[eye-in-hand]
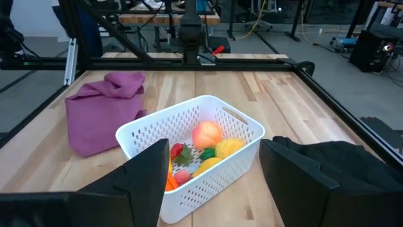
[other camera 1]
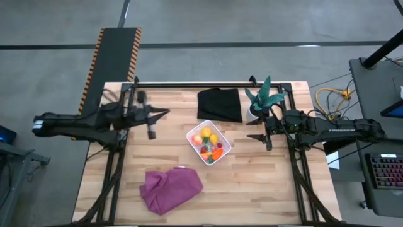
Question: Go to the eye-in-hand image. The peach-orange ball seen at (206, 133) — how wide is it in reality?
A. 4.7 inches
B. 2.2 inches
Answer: B. 2.2 inches

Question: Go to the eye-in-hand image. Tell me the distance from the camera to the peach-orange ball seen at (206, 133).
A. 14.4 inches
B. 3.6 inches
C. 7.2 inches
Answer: A. 14.4 inches

